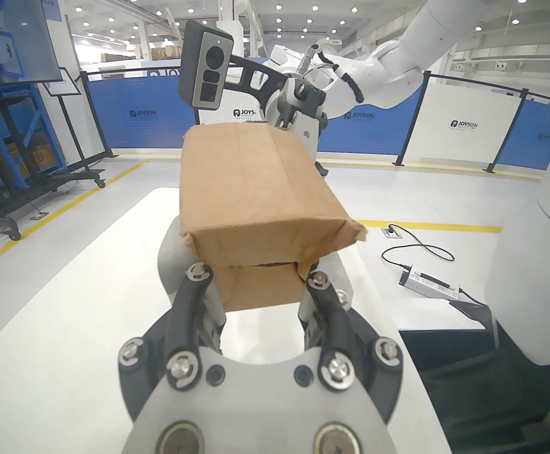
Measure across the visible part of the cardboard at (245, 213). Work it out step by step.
True size ≈ 7.5 cm
Opposite edges: (194, 252), (313, 163)
Size in the image = √((313 − 194)² + (252 − 163)²) = 149 px
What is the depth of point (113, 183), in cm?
227.0
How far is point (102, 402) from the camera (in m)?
0.212
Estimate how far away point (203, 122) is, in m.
2.831
